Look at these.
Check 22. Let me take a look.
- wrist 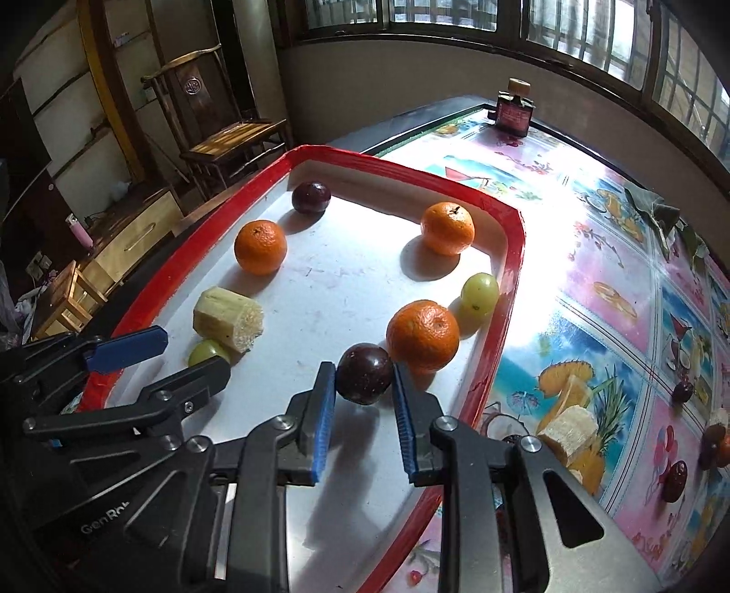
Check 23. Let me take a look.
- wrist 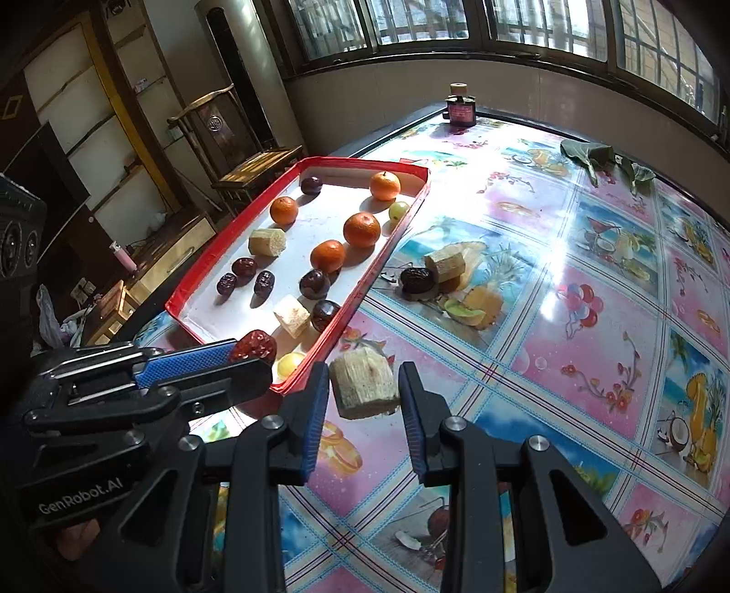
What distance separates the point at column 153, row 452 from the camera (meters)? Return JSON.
{"estimate_m": 0.055}
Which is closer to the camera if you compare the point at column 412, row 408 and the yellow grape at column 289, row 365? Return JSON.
{"estimate": "point at column 412, row 408"}
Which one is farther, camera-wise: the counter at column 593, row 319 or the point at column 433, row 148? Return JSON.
{"estimate": "point at column 433, row 148"}
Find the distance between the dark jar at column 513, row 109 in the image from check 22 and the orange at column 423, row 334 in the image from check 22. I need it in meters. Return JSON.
{"estimate_m": 0.398}
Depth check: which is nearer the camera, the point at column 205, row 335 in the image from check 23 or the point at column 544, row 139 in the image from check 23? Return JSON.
{"estimate": "point at column 205, row 335 in the image from check 23"}
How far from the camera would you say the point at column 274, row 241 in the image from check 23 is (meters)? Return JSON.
{"estimate_m": 0.292}
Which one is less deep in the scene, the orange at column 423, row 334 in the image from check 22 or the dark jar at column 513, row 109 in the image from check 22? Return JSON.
{"estimate": "orange"}
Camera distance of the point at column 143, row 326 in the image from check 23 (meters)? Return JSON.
{"estimate_m": 0.287}
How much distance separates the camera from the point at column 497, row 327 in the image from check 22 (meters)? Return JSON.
{"estimate_m": 0.138}
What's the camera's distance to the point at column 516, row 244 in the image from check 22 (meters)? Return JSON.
{"estimate_m": 0.170}
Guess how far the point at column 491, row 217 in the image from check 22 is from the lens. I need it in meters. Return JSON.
{"estimate_m": 0.192}
